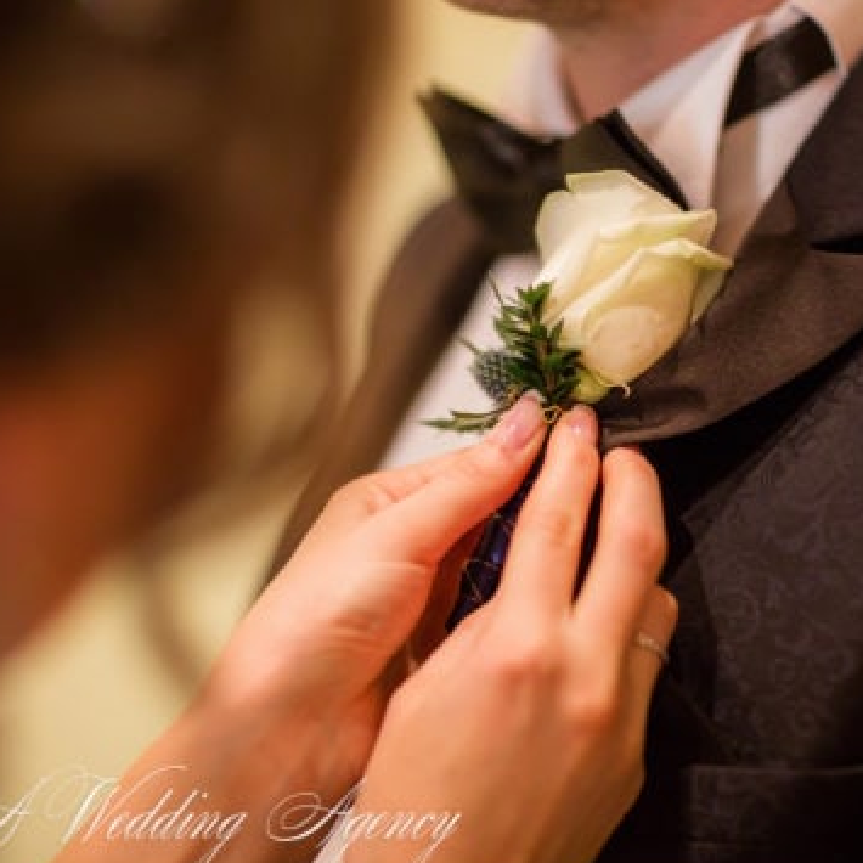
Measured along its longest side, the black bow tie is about 0.118m.
